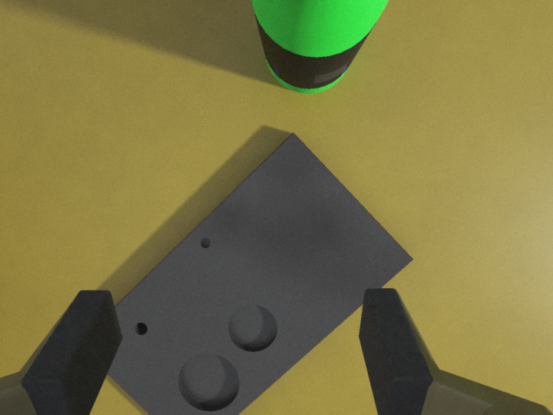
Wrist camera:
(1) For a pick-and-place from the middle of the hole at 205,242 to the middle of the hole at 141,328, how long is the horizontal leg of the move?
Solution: 6.3 cm
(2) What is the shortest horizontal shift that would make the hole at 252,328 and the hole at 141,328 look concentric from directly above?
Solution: 6.4 cm
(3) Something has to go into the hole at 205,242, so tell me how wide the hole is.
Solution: 0.6 cm
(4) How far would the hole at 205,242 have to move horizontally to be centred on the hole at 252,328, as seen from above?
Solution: 5.5 cm
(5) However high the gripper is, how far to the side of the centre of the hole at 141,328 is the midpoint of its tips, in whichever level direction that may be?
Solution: 8.9 cm
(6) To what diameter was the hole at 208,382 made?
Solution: 3.6 cm
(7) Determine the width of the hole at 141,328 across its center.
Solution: 0.7 cm
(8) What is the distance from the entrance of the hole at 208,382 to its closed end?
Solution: 0.6 cm
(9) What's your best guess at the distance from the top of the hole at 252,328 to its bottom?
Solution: 0.5 cm
